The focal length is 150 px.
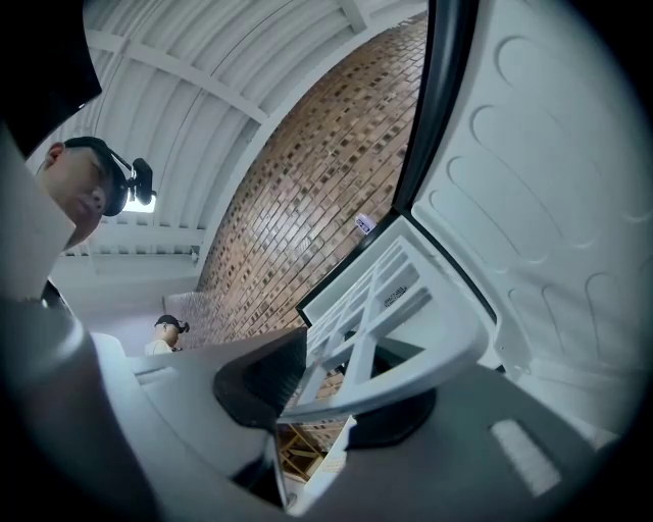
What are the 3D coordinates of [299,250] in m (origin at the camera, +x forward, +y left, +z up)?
(0.880, 0.159, 0.032)

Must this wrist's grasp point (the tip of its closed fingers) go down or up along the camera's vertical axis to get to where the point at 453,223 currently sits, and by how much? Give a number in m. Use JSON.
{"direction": "up", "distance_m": 0.098}

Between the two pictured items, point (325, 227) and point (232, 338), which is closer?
point (325, 227)

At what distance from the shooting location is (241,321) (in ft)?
3.933

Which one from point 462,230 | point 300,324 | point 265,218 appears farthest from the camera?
point 265,218

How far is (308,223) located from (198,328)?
2519 mm

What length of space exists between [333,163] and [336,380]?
1.255 metres

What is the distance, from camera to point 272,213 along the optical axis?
983 mm

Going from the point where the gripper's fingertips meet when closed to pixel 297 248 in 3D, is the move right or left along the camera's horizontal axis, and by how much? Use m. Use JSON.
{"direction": "left", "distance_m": 0.165}

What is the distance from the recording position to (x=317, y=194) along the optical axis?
0.819 meters

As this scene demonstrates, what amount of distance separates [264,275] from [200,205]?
1.322 meters

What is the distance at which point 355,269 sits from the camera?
0.376m

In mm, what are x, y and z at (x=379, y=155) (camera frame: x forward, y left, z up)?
(656, -254, 491)

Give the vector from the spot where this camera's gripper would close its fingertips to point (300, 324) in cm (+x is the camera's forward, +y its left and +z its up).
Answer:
(77.4, 15.4, -36.6)

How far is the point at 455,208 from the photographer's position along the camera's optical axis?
0.161 metres

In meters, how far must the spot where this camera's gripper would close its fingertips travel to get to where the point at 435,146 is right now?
0.211

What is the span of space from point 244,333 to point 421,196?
5.036ft

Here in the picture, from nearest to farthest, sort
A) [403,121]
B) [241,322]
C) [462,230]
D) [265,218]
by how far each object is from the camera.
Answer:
1. [462,230]
2. [403,121]
3. [265,218]
4. [241,322]

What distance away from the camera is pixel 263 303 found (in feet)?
3.410

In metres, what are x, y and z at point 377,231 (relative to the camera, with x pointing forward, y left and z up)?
(0.332, -0.111, 0.053)

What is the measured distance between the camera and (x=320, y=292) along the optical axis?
413 mm

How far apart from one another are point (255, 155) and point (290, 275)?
3.483ft

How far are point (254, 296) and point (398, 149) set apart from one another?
1296 mm

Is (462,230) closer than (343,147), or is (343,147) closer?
(462,230)

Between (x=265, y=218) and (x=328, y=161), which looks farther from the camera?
(x=265, y=218)

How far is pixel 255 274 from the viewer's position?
107.4cm

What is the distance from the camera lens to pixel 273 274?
0.980 meters
